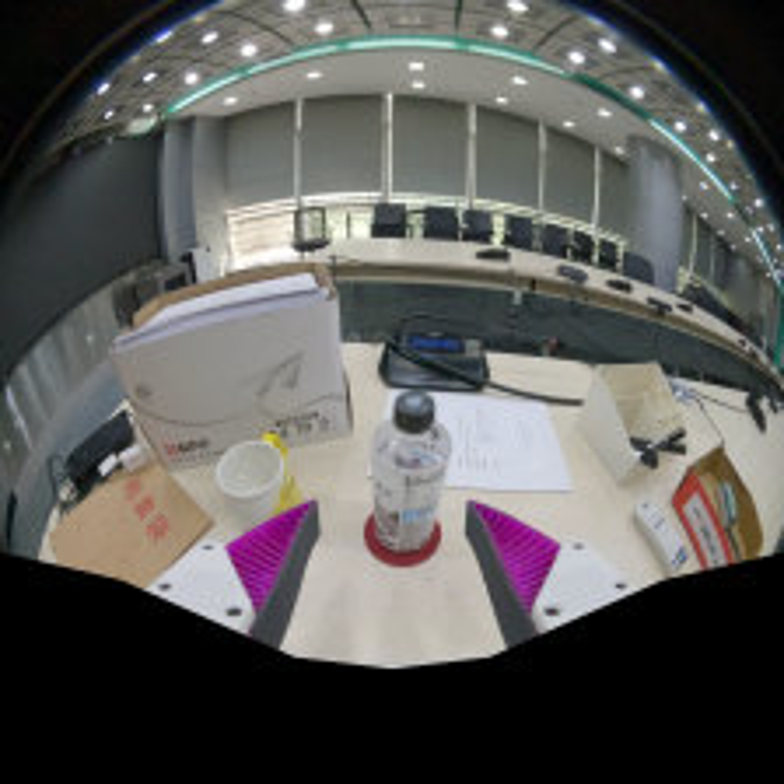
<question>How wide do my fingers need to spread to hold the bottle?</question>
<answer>The bottle measures 2.3in across.</answer>
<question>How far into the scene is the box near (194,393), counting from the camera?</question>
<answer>Along the camera's viewing axis, the box near (194,393) is 12.6in out.</answer>
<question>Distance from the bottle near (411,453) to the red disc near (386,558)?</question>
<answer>In the real scene, the red disc near (386,558) and the bottle near (411,453) are separated by 6.3in, point to point.</answer>
